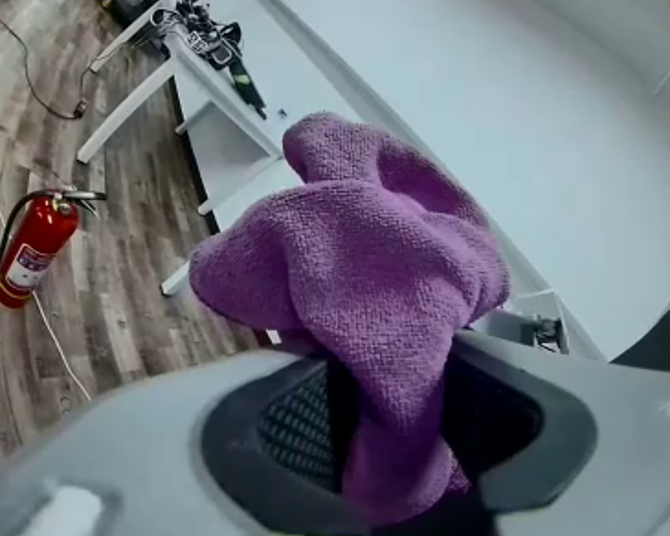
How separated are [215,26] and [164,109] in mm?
1411

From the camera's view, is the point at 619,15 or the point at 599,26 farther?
the point at 599,26

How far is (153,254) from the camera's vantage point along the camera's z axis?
132.6 centimetres

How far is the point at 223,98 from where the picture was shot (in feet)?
3.88

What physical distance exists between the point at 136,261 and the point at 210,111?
157.8 cm

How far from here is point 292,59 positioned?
190.0 centimetres

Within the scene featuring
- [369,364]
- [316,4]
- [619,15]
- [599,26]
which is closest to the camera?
[369,364]

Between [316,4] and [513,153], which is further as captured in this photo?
[316,4]

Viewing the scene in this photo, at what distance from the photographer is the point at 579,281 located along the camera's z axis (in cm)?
104.6

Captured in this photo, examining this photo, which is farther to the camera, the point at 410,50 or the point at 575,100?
the point at 410,50

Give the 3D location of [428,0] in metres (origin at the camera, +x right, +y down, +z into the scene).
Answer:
(0.644, -2.026, 1.427)

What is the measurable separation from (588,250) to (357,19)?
225.9cm

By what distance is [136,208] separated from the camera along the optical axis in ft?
4.44

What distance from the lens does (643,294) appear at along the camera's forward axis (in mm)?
909

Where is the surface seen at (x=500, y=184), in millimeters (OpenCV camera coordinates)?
(837, -401, 1211)

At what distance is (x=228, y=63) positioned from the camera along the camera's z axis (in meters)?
1.24

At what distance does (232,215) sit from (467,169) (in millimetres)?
1522

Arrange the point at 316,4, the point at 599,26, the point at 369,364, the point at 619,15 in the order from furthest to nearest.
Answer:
the point at 316,4 > the point at 599,26 > the point at 619,15 > the point at 369,364

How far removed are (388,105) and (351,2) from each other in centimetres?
122.6

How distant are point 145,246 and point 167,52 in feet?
9.74

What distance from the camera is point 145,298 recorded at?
3.805ft

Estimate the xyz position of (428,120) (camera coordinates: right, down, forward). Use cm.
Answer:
(51.7, -83.0, 136.2)

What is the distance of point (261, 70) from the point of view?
1.97m
